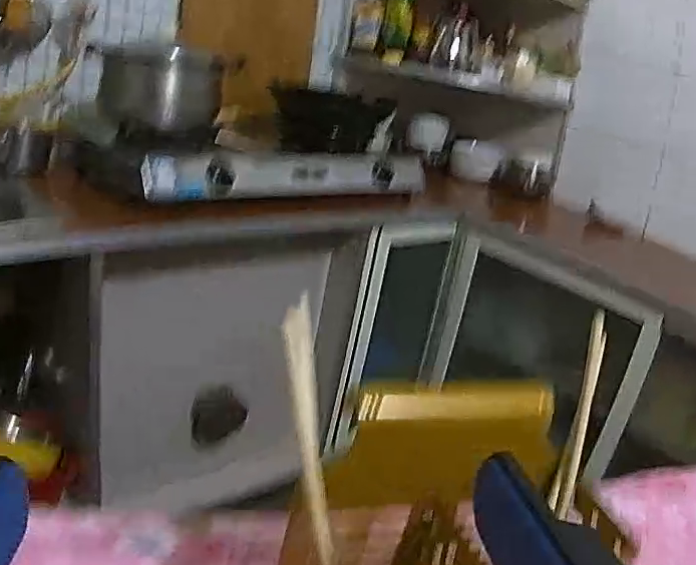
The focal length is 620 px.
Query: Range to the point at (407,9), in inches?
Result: 66.8 inches
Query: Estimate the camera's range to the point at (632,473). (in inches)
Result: 50.1 inches
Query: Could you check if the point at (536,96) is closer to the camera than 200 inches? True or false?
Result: true
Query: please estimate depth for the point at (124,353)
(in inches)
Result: 40.3 inches
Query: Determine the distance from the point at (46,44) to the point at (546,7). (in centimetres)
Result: 146.6 centimetres
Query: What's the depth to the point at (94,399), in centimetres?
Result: 97.4 centimetres
